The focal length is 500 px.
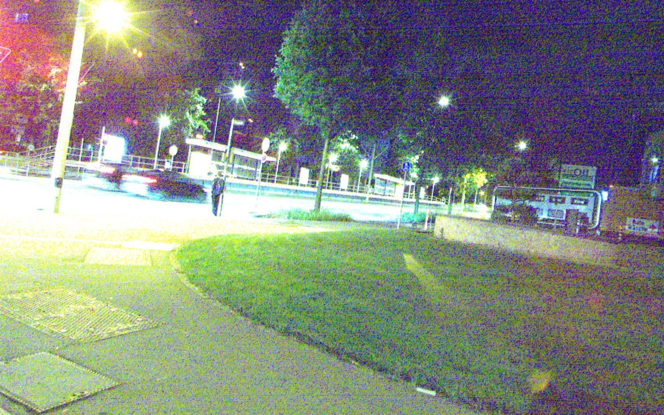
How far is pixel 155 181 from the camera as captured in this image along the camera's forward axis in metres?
23.2

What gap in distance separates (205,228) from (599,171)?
57.6 meters

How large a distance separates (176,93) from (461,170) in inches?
1251

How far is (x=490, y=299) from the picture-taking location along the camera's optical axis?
228 inches

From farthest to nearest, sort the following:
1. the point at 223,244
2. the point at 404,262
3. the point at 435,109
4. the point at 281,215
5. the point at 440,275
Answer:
the point at 435,109 > the point at 281,215 > the point at 223,244 > the point at 404,262 > the point at 440,275

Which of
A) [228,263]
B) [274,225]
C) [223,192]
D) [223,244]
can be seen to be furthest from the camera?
[223,192]

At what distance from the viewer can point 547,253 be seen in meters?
7.77

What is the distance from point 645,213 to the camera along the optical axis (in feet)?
188

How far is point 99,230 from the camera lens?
414 inches

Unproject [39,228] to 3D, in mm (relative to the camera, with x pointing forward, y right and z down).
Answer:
(9817, -5904, 418)

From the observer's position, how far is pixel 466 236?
8.37m

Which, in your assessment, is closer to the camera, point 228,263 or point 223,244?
point 228,263

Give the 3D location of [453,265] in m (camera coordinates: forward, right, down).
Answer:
(6.74, 1.60, 0.74)

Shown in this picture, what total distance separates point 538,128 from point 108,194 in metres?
52.4

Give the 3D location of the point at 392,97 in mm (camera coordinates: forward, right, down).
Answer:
(23624, 2838, -5048)

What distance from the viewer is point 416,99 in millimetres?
35916

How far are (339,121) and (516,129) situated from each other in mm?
43494

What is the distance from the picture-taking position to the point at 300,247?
8.43 metres

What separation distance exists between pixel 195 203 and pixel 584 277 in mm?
21658

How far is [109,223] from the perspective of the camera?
40.1 ft

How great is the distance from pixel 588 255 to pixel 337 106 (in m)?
16.4

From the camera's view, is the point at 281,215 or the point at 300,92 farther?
the point at 300,92

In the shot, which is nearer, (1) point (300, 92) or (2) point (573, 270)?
(2) point (573, 270)
